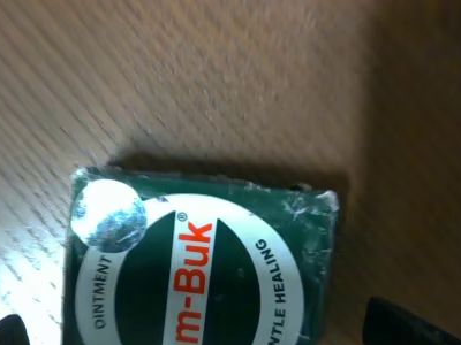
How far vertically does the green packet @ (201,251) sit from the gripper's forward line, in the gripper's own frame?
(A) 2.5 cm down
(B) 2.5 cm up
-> (B) 2.5 cm up
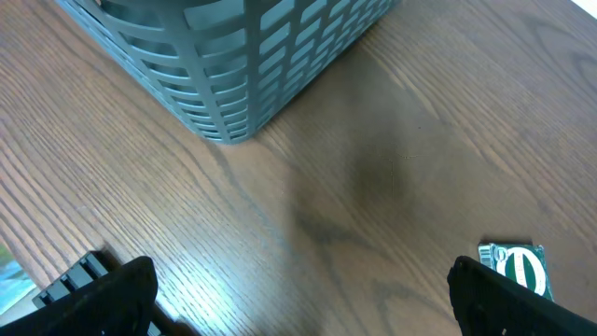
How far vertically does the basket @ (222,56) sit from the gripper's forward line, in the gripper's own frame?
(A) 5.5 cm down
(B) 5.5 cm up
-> (B) 5.5 cm up
